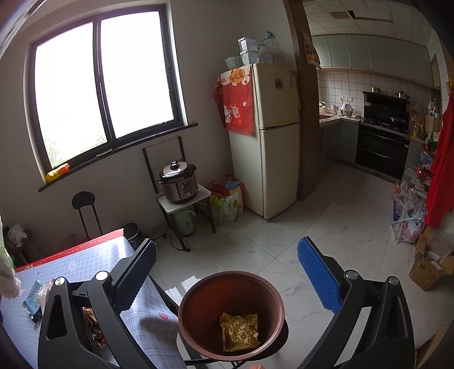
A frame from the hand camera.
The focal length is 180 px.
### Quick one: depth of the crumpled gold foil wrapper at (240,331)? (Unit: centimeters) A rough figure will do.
approximately 41 centimeters

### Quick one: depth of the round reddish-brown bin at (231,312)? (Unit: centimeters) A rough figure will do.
approximately 47 centimeters

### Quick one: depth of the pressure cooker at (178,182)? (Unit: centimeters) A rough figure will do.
approximately 119 centimeters

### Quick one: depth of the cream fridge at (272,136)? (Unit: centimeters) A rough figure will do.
approximately 127 centimeters

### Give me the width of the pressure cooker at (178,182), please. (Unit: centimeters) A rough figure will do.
approximately 29 centimeters

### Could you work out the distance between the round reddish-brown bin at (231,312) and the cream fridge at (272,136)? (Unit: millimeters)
approximately 1187 millimeters

